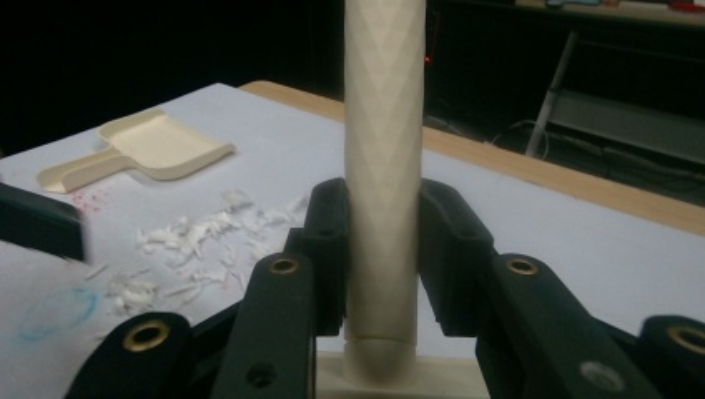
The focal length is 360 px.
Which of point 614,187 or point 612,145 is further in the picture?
point 612,145

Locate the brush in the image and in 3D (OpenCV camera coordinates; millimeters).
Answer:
[383, 125], at (8, -19, 91)

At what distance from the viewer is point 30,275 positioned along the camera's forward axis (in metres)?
0.299

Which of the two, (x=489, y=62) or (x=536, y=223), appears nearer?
(x=536, y=223)

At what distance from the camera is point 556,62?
4.598 ft

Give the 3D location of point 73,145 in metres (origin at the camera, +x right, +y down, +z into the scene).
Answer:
(-0.363, -0.070, 0.468)

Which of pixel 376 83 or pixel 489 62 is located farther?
pixel 489 62

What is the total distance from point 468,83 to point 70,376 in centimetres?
173.8

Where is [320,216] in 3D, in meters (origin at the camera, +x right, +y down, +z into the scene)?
(-0.007, 0.004, 0.085)

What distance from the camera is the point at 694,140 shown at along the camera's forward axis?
1282mm

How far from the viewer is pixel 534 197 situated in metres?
0.394

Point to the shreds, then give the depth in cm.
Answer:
(200, 238), 33.3 cm

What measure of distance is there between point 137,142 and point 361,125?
48.4 cm

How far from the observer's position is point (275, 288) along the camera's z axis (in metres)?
0.066

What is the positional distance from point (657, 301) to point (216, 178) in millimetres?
433

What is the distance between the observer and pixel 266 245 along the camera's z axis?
0.330 metres

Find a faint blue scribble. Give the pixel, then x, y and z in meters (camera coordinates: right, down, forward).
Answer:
(54, 313), at (-0.224, 0.086, 0.270)

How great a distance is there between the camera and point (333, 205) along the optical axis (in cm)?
9.0

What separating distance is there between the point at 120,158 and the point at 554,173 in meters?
0.530

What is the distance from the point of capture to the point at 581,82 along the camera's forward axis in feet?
4.529
